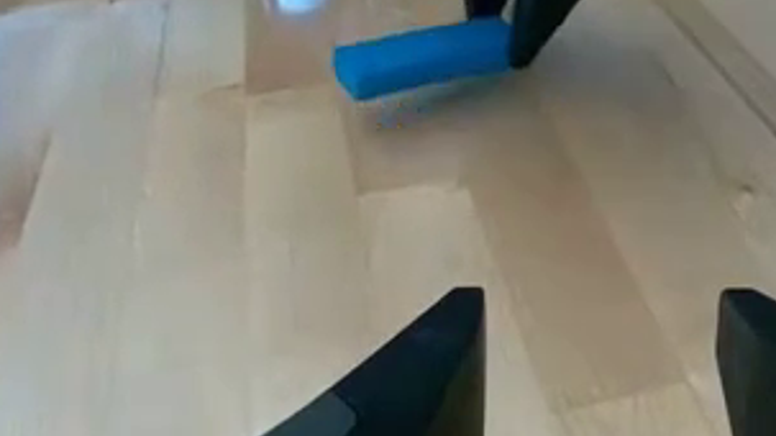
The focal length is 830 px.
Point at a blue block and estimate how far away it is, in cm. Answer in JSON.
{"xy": [434, 55], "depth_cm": 38.7}
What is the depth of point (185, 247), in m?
0.336
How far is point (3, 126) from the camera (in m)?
0.411
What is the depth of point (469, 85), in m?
0.422
